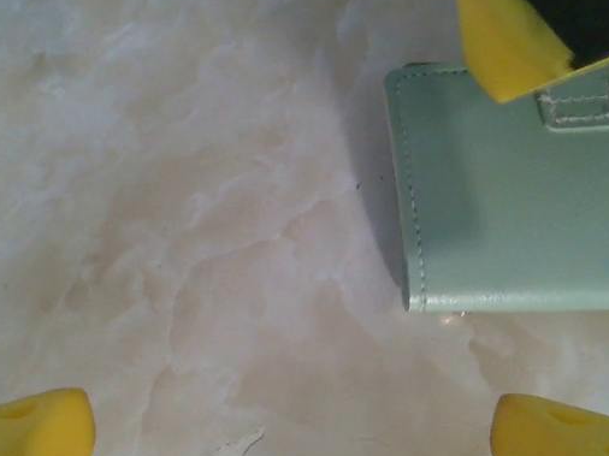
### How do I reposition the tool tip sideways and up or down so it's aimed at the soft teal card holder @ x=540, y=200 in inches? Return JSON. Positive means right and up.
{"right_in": 2.6, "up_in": 1.1}

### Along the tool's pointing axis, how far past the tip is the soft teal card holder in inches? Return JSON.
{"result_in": 1.9}

